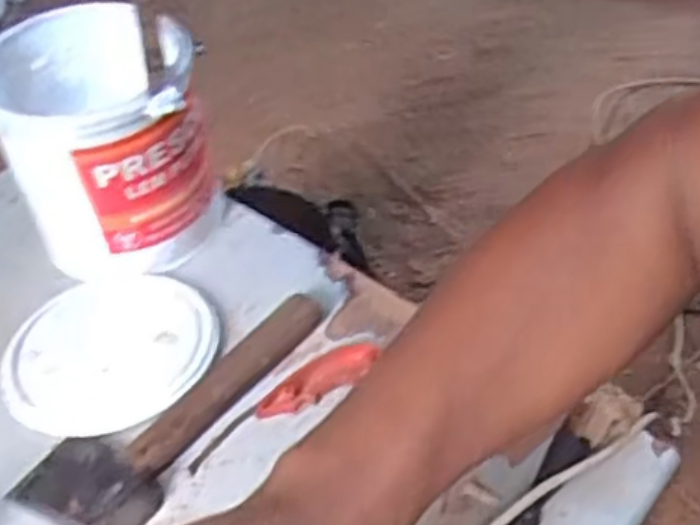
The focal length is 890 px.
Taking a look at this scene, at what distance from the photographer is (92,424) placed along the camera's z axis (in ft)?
2.41

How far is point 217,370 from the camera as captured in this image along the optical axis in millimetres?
757

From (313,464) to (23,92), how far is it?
62.6 cm

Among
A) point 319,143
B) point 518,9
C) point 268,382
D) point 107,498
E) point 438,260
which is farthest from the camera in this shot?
point 518,9

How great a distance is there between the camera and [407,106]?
7.239 feet

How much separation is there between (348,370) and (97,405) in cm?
20.5

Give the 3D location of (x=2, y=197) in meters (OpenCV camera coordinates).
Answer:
(-0.361, -0.067, 0.964)

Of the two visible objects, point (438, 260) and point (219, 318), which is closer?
point (219, 318)

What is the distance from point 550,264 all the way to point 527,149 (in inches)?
63.02

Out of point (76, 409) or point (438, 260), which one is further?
point (438, 260)

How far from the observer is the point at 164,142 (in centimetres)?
79.1

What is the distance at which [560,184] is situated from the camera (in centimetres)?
42.6

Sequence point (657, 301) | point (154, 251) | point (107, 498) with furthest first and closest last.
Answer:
1. point (154, 251)
2. point (107, 498)
3. point (657, 301)

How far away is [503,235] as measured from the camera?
41.4cm

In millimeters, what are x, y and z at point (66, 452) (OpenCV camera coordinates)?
(-222, 150, 723)

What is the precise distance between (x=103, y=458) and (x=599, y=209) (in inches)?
18.34

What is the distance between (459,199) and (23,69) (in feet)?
3.75

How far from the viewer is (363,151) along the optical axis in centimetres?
202.4

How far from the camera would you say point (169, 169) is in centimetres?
80.0

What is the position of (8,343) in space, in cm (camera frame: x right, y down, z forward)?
(-29.6, 7.1, 80.2)

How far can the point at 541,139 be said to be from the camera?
1.96 metres

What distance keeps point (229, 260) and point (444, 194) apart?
1.05 meters
